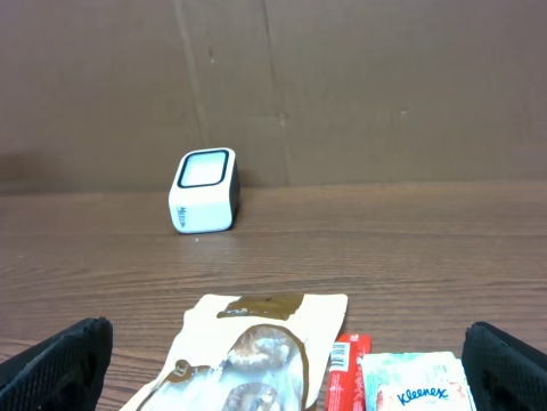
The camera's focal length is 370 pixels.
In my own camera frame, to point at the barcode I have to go down.
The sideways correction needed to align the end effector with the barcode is 4.3 centimetres right.
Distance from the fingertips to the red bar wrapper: 20.8 centimetres.
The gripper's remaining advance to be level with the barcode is 15.9 centimetres.
